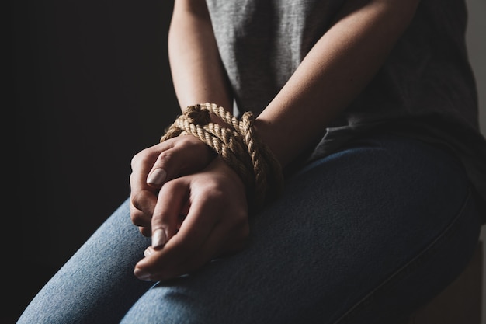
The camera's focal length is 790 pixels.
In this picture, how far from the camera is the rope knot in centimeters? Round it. 78 centimeters.
